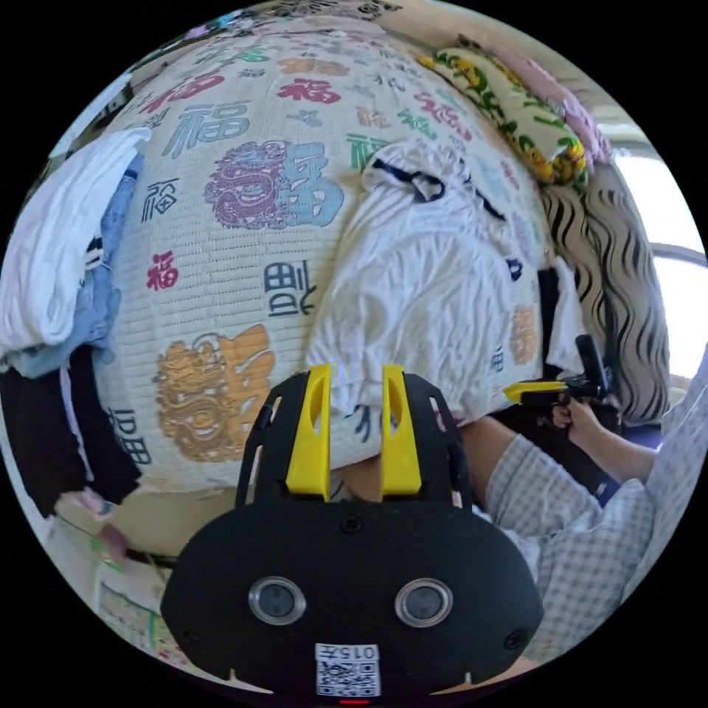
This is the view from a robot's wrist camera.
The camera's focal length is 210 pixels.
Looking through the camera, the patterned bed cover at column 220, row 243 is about 0.180 m away.
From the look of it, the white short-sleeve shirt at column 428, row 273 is 0.272 m from the camera.
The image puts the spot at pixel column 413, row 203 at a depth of 0.257 m.
